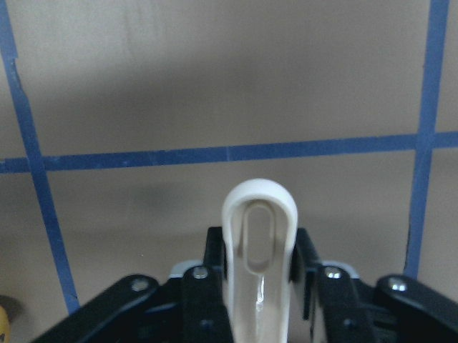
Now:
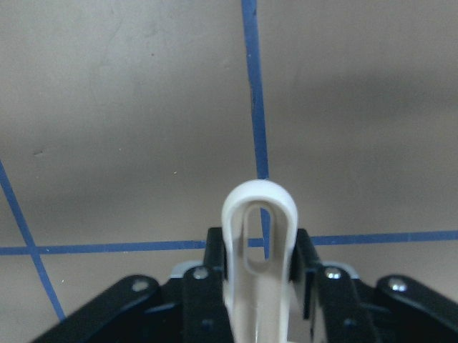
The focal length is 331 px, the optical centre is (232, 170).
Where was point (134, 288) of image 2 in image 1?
on the gripper
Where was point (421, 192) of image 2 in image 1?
[232, 78]
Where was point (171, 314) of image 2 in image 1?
on the gripper
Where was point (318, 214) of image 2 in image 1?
[99, 111]
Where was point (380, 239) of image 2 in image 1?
[191, 156]
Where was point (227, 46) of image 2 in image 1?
out of view
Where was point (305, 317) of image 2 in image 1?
on the gripper
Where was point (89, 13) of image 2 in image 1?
out of view
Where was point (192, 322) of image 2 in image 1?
on the gripper
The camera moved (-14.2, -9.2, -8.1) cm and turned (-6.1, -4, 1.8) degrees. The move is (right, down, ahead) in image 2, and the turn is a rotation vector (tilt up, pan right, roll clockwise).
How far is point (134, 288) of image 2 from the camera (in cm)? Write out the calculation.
In image 1: it moves with the camera, so can't triangulate
Depth by eye ≈ 9.9 cm
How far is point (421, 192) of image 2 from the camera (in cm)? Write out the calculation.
In image 1: (232, 78)
Lens distortion: small
With the camera's turn undone = (232, 78) rotated by (6.1, 4, -1.8) degrees = (252, 38)
Parallax in x = 252 − 421 = -169 px
Pixels from centre = 252 − 232 = 20 px
Depth = (focal length × move right − pixels from centre × move ahead) / parallax = (331 × (-14.2) − 20 × (-8.1)) / (-169) = (-4700.2 − (-162)) / (-169) = -4538.2 / (-169) = 26.9 cm
